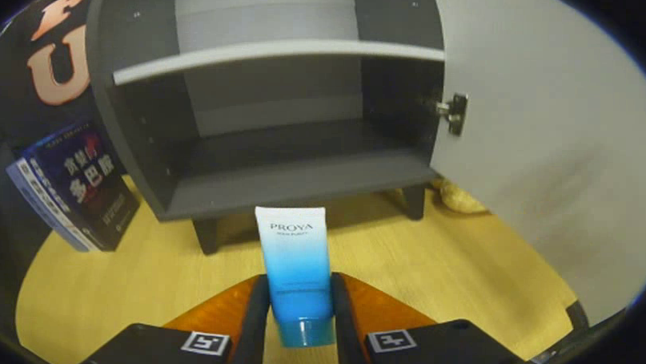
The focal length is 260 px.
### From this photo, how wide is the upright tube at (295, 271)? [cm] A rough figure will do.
Roughly 4 cm.

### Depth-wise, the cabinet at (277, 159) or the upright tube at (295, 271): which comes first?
The closer one is the upright tube.

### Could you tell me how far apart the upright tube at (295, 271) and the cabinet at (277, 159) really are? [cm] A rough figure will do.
~38 cm

